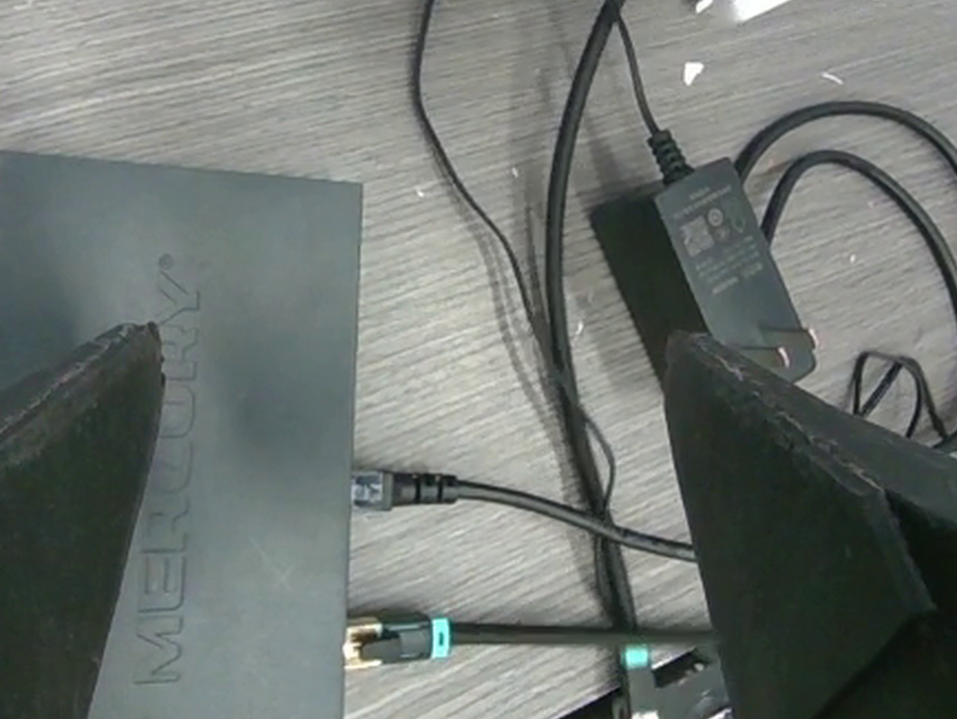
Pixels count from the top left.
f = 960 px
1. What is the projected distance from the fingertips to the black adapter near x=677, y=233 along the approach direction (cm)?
10.3 cm.
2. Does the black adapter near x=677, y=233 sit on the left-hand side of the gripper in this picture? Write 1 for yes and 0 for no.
0
